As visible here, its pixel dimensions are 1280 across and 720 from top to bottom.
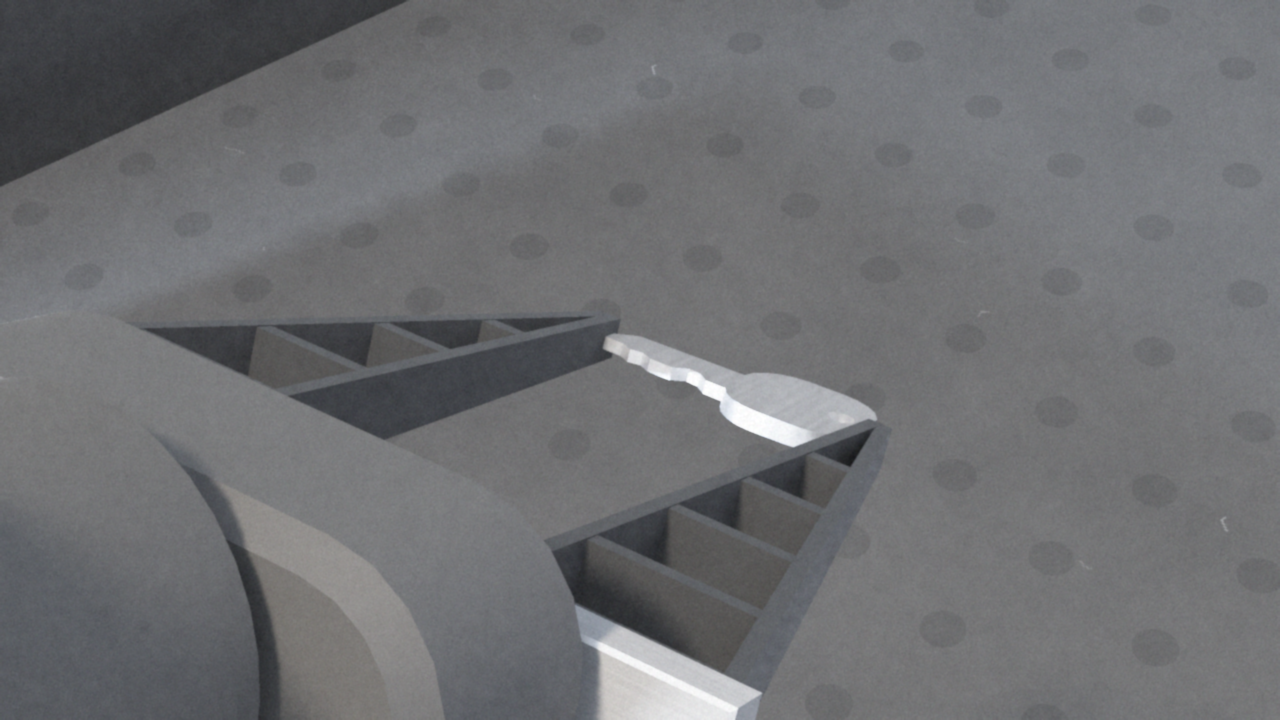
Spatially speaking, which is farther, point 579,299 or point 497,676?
point 579,299

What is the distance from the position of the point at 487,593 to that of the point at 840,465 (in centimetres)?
9.6

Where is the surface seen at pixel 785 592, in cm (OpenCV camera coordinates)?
(1.6, 2.5, 24.9)

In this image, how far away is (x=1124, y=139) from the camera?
0.764 meters

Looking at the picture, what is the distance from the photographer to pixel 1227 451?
664 mm

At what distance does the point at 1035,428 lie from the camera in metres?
0.674

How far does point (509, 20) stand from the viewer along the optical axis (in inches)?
32.63

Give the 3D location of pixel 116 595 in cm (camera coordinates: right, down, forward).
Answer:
(-4.3, 1.9, 18.8)

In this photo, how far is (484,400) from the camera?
0.310 meters

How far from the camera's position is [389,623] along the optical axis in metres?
0.199

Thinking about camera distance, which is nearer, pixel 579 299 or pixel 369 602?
pixel 369 602

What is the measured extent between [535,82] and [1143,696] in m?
0.320

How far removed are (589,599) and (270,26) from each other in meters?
0.675

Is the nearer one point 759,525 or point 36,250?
point 759,525

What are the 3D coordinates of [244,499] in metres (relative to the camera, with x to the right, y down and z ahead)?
(-0.036, 0.013, 0.207)

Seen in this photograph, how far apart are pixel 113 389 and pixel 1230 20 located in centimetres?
65.0

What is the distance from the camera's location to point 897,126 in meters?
0.775

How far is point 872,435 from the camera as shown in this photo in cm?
31.2

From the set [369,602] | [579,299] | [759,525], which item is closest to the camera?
[369,602]

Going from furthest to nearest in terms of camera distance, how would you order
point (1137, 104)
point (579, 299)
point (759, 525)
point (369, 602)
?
point (1137, 104) > point (579, 299) > point (759, 525) > point (369, 602)

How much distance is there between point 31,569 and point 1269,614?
0.492m

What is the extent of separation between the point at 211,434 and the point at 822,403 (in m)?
0.126

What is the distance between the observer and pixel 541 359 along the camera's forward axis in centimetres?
32.0
